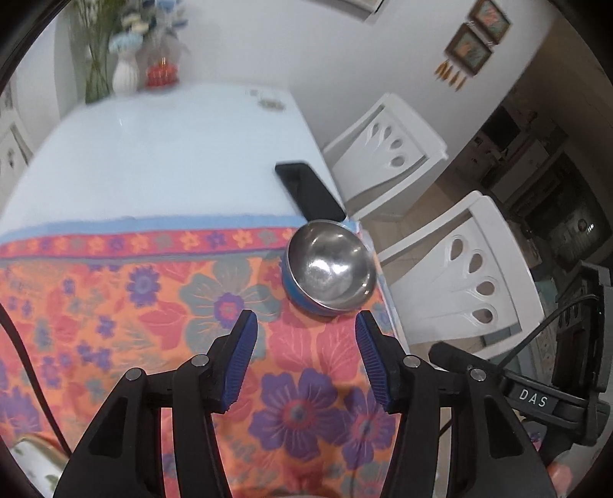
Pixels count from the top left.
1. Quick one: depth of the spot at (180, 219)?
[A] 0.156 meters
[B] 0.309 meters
[B]
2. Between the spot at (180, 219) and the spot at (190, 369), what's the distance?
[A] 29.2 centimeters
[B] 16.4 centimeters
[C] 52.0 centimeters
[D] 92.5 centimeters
[A]
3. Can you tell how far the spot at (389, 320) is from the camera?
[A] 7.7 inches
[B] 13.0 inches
[B]
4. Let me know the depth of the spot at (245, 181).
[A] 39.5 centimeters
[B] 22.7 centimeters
[A]
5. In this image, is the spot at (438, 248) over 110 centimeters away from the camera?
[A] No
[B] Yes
[A]
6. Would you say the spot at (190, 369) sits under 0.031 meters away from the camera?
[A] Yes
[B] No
[B]
